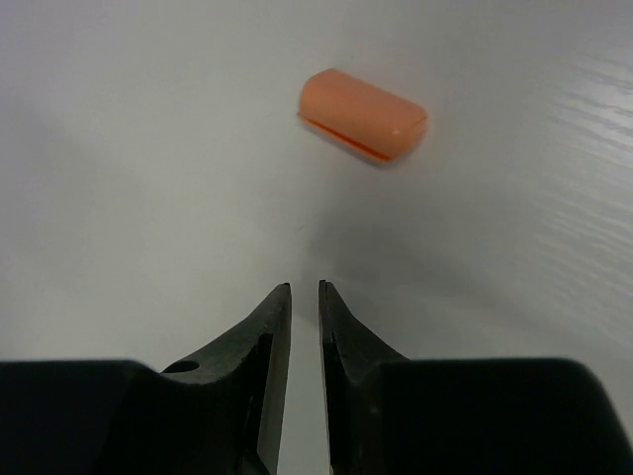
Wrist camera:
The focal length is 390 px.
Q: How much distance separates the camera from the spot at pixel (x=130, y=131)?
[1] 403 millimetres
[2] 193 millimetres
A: [2]
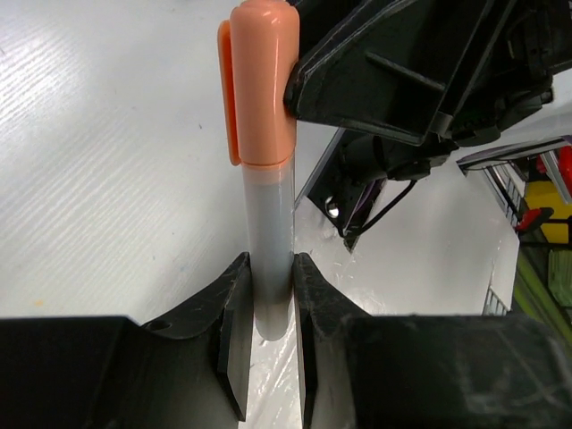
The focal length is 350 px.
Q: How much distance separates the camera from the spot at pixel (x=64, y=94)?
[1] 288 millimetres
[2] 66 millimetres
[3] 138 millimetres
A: [1]
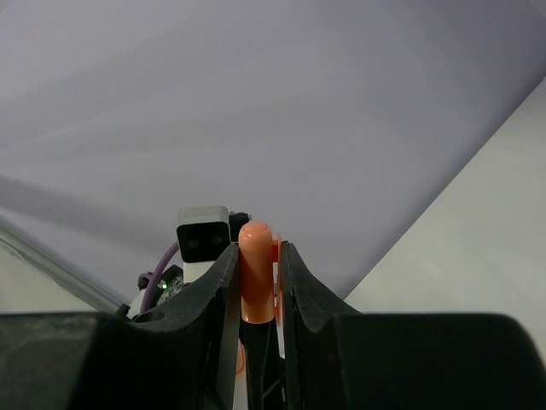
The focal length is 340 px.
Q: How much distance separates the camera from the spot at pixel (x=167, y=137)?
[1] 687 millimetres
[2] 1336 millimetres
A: [1]
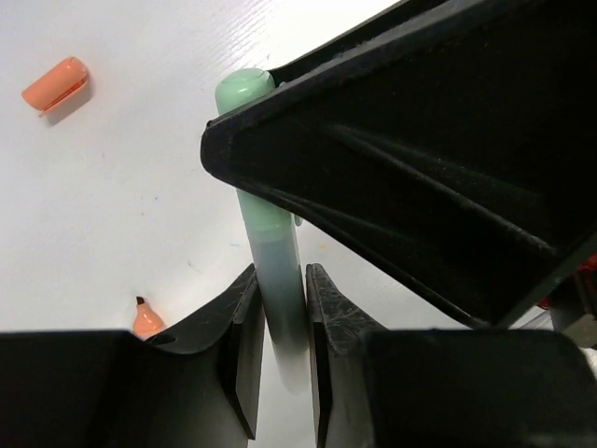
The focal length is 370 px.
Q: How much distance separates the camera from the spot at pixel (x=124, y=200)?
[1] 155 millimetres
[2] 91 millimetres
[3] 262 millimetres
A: [3]
